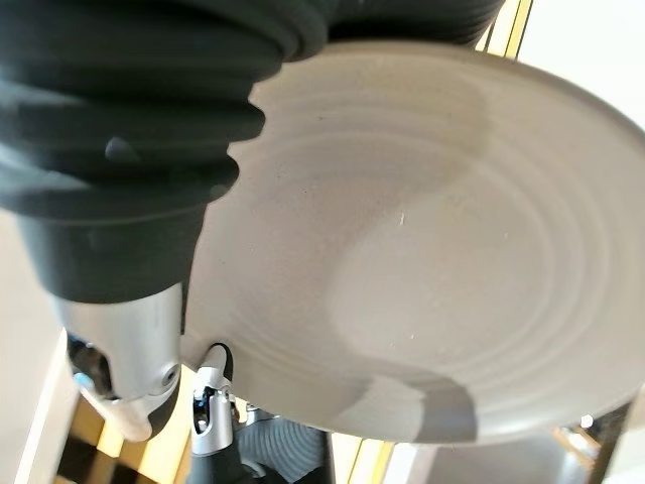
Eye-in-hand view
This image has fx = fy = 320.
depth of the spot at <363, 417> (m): 0.198
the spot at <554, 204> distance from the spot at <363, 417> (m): 0.155
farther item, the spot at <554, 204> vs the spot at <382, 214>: spot at <382, 214>
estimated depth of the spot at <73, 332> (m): 0.073
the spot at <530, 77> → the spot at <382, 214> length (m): 0.071
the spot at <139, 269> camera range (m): 0.067
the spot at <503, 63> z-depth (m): 0.078
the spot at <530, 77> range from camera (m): 0.078
